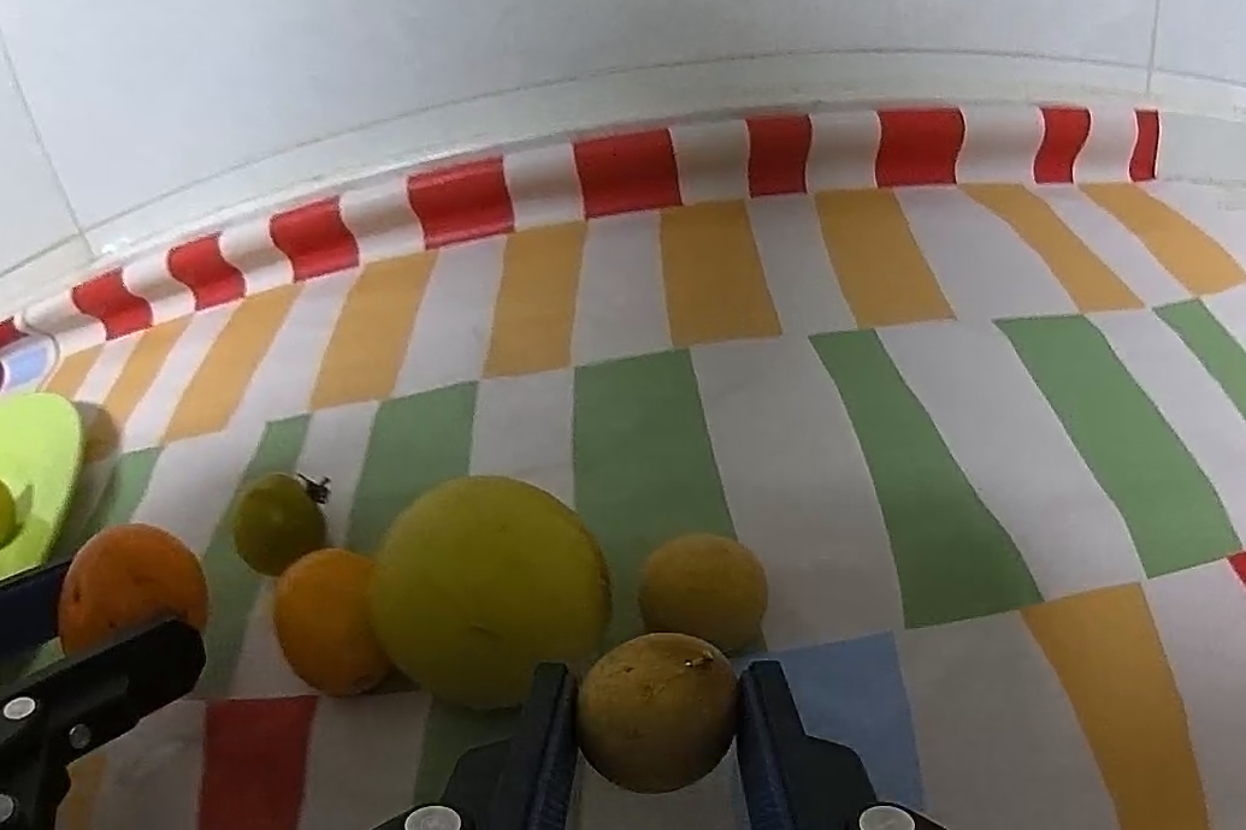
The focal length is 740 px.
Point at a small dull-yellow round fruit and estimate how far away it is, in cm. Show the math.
Position in the image: (655, 701)
Edges: (577, 712), (734, 712)
Size in pixels = 734 - 577 = 157 px
True size ≈ 2.4 cm
Depth = focal length × true size / size in pixels = 740 × 2.4 / 157 = 11.3 cm
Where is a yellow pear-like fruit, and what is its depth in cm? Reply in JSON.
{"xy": [488, 582], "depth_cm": 13.7}
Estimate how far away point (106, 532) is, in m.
0.138
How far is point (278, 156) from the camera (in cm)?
29.9
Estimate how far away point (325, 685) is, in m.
0.155
